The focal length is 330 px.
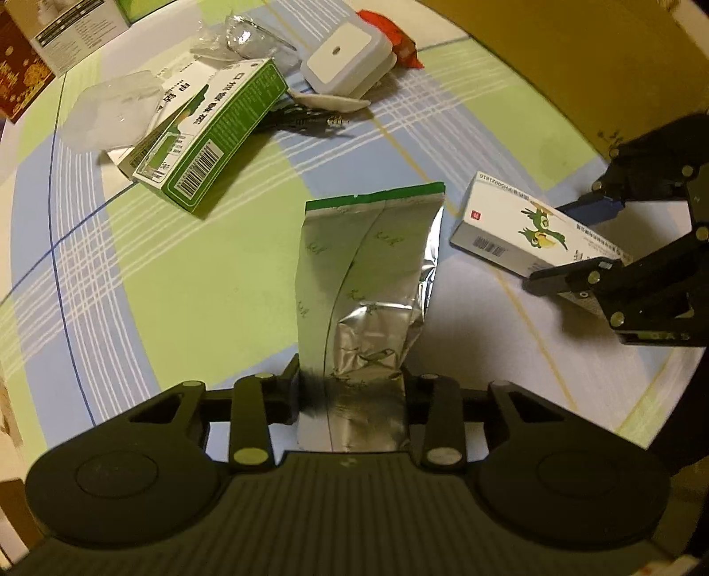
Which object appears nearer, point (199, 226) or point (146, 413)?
point (146, 413)

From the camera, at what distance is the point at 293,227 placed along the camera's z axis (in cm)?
19.5

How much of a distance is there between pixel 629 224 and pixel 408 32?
10.27 inches

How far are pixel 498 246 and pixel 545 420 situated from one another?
0.383 feet

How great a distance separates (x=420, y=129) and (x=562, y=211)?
113 mm

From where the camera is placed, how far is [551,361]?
0.571ft

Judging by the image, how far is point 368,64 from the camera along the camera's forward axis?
7.29 inches

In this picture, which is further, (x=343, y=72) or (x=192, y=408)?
(x=343, y=72)

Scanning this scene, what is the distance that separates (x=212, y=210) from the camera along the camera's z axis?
0.653ft

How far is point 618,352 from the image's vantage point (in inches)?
6.83

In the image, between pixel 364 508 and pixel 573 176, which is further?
pixel 573 176

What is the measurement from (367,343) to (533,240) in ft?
0.39

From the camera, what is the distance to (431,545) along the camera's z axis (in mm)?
37

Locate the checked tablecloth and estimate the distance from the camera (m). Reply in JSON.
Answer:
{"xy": [177, 274], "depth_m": 0.189}

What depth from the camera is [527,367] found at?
0.570 feet

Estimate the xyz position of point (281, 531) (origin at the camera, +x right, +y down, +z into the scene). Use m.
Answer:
(-0.011, 0.040, 0.040)

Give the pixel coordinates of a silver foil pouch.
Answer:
[368, 283]

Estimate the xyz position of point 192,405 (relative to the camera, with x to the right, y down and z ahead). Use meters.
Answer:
(-0.042, 0.033, 0.077)

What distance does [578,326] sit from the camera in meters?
0.18
